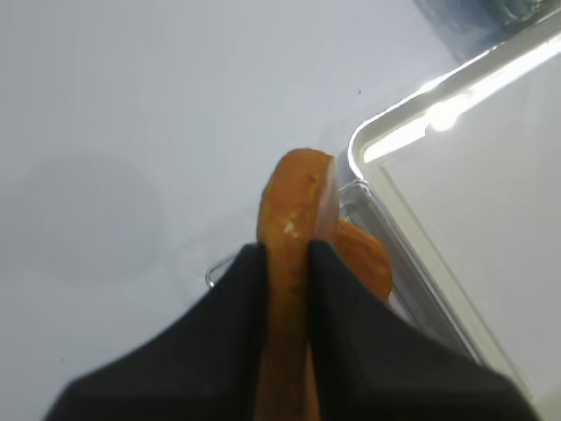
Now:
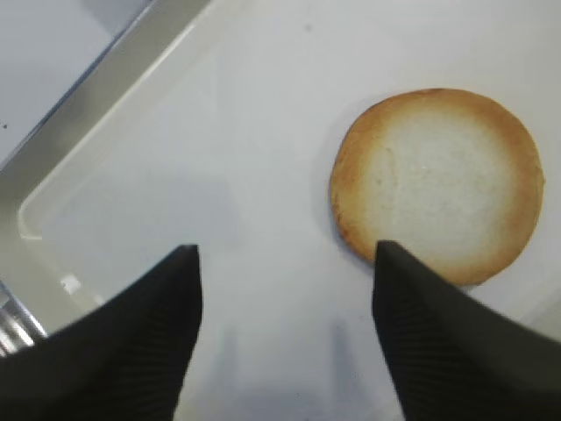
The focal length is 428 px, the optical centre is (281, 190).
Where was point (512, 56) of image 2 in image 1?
out of view
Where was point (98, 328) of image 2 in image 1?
on the gripper
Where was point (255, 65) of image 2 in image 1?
[543, 91]
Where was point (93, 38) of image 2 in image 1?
[431, 54]
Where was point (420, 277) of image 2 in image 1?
on the gripper
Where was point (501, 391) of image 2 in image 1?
on the gripper
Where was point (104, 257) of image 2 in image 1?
[416, 190]
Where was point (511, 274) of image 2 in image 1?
out of view
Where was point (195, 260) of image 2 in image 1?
on the gripper
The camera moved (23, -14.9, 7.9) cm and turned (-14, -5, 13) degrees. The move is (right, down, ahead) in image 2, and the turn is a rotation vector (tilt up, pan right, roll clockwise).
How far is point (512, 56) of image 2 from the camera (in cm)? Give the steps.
In image 1: out of view, so can't triangulate
Estimated depth ~ 20.9 cm
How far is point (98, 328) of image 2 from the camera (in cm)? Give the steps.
In image 1: it moves with the camera, so can't triangulate
Estimated depth ~ 7.5 cm
